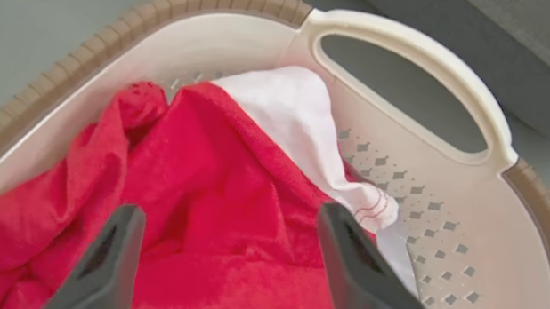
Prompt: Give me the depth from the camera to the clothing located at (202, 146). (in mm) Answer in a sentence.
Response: Relative to the camera, the clothing located at (202, 146) sits at a depth of 197 mm.

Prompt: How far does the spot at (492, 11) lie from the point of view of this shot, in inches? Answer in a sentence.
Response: From the lens, the spot at (492, 11) is about 12.2 in away.

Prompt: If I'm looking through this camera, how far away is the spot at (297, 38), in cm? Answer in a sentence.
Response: The camera is separated from the spot at (297, 38) by 21.4 cm.

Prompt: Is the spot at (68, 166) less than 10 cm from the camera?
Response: No

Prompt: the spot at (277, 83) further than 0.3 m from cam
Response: No

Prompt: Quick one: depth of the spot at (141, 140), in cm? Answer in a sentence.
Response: The camera sees the spot at (141, 140) at a depth of 19.2 cm.

